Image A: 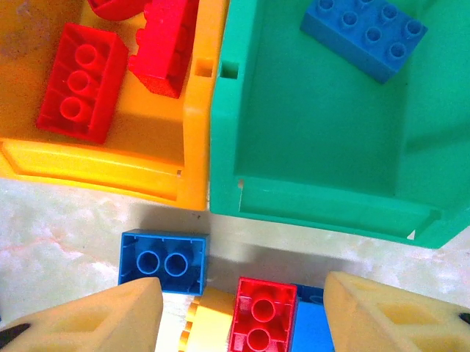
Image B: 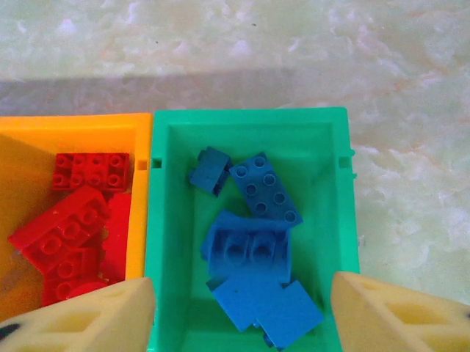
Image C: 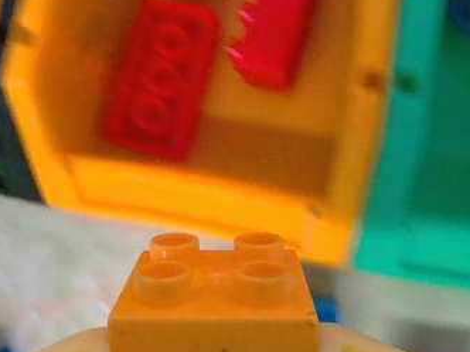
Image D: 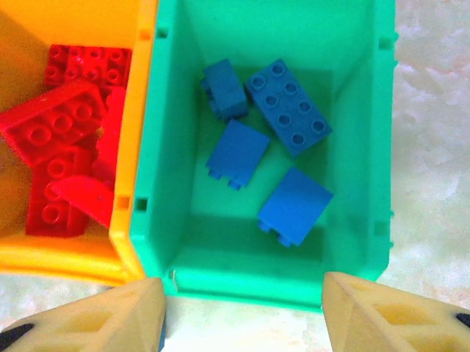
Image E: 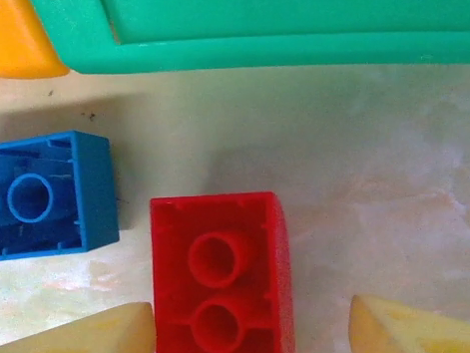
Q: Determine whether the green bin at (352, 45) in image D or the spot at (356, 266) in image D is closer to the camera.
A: The spot at (356, 266) in image D
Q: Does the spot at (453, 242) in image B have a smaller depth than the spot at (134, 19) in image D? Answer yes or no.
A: No
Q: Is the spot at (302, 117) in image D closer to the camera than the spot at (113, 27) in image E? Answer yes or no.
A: No
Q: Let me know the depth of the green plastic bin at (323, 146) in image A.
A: 17.9 cm
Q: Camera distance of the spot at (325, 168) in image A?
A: 17.8 cm
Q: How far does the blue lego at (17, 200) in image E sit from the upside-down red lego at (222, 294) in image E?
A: 6.1 cm
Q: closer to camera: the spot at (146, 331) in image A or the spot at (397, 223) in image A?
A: The spot at (146, 331) in image A
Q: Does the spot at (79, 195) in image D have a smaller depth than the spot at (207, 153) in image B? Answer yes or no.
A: Yes
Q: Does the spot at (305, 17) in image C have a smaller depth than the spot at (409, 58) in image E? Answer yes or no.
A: No
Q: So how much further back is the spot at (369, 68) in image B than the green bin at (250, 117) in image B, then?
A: 8.2 cm
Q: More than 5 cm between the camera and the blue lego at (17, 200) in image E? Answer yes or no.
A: Yes
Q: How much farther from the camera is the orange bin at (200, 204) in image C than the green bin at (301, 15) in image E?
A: 12.5 cm
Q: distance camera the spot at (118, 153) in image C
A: 22.6 cm
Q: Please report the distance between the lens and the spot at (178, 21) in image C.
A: 22.8 cm
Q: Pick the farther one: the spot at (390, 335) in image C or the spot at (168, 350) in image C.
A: The spot at (390, 335) in image C
